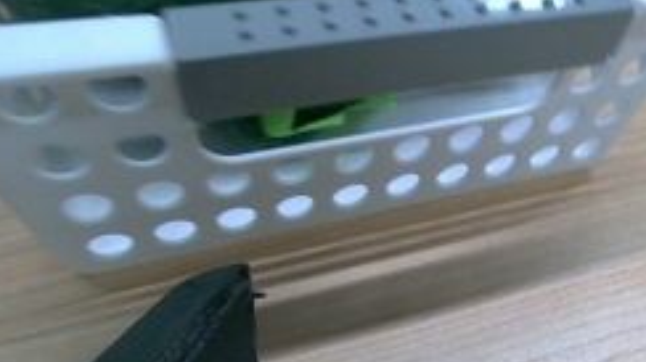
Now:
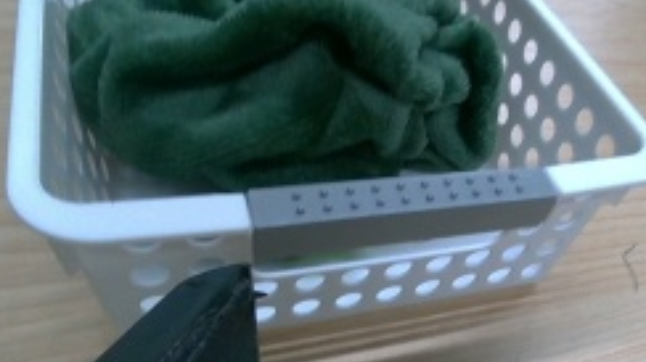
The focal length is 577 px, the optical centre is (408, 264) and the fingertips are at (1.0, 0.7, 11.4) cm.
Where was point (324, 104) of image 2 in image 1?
out of view
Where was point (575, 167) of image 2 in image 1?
out of view
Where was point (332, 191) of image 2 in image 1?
[296, 7]
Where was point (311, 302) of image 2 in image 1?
[299, 200]
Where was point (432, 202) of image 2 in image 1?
[451, 18]
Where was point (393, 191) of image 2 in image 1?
[389, 5]
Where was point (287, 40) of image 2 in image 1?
out of view
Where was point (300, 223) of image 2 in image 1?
[248, 53]
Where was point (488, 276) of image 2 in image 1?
[531, 157]
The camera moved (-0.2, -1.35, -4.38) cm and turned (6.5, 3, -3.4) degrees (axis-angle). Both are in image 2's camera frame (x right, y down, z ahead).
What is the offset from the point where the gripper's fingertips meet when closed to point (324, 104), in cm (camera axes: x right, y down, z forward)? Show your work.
In image 1: out of view, so can't triangulate
Estimated depth ≈ 17.1 cm
Right of the camera = (x - centre x) · depth / focal length = (324 - 408) · 17.1 / 577 = -2.5 cm
Down from the camera = (y - centre y) · depth / focal length = (104 - 264) · 17.1 / 577 = -4.7 cm
From the fingertips = (right, down, depth) - fingertips = (-2.5, -4.7, 17.1) - (1.0, 0.7, 11.4) = (-3.5, -5.4, 5.7) cm
Would closing now pinch that exact spot? no
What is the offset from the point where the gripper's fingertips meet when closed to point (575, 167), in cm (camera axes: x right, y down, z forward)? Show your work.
In image 1: out of view, so can't triangulate
Estimated depth ≈ 16.1 cm
Right of the camera = (x - centre x) · depth / focal length = (575 - 408) · 16.1 / 577 = 4.7 cm
Down from the camera = (y - centre y) · depth / focal length = (167 - 264) · 16.1 / 577 = -2.7 cm
From the fingertips = (right, down, depth) - fingertips = (4.7, -2.7, 16.1) - (1.0, 0.7, 11.4) = (3.7, -3.4, 4.7) cm
Would closing now pinch that exact spot? no
